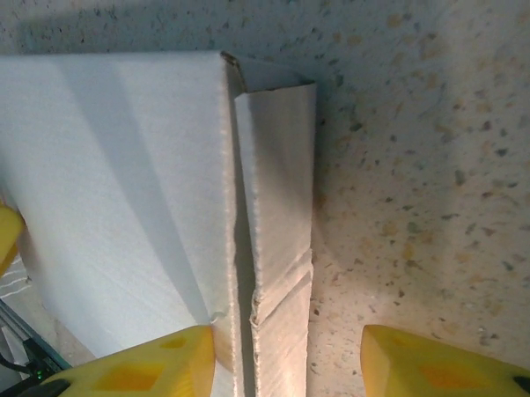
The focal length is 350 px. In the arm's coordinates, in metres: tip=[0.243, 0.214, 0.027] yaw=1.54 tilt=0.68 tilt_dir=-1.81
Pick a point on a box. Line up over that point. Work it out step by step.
Box: pixel (157, 169)
Where the gripper would land: (298, 333)
Offset right in the image ≈ -0.034 m
Offset up in the image ≈ 0.045 m
Image right, in the arm's axes = (cos(yaw), sin(yaw)) = (cos(1.54), sin(1.54)) = (0.031, 1.000)
Image up, in the arm's axes = (-sin(yaw), cos(yaw)) = (-1.000, 0.031)
Move = offset right × image right + offset up × image up = -0.034 × (0.031, 1.000) + 0.045 × (-1.000, 0.031) = (-0.046, -0.033) m
Target = tip + move = (0.243, 0.214) + (-0.046, -0.033) = (0.197, 0.181) m
Length of the move = √((-0.046)² + (-0.033)²) = 0.057 m
Lined up to begin with (within 0.02 m)? 0.057 ≥ 0.02, so no
